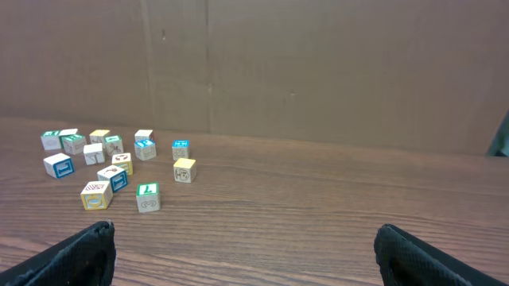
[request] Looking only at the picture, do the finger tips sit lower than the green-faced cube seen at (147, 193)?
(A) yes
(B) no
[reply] (A) yes
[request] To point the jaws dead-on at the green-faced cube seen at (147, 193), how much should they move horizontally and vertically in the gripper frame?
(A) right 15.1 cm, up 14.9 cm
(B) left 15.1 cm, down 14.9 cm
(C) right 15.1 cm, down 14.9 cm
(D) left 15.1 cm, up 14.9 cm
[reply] (B) left 15.1 cm, down 14.9 cm
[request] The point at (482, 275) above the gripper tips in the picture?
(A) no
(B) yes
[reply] (A) no
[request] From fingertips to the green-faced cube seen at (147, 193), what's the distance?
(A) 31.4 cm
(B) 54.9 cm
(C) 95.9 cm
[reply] (A) 31.4 cm
